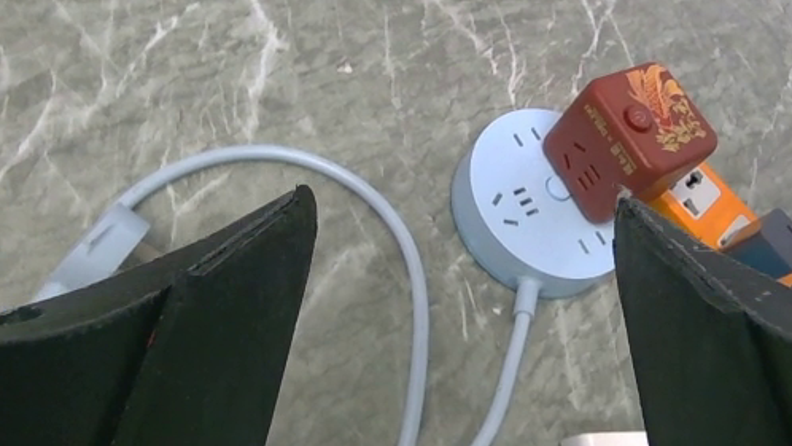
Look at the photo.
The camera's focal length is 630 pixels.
Prompt: If the orange power strip and the round light-blue socket traded places in a tray, with the orange power strip moving to where the round light-blue socket is, which way in the image would the orange power strip move, left or right?
Response: Left

Prompt: If the photo were rotated 90 degrees counterclockwise, would the orange power strip appear below or above the round light-blue socket?
Response: Above

Prompt: Answer false or true: in the wrist camera view, the gripper is to the left of the red cube adapter.
Response: True

Prompt: Suppose a hand presses on the camera-view left side of the red cube adapter and shoves it sideways; will the red cube adapter go toward the gripper or away from the gripper?
Response: Away from the gripper

Prompt: Reading the photo as a north-up map, which of the round light-blue socket or the red cube adapter would you reach first when walking in from its southern edge?
Response: The round light-blue socket

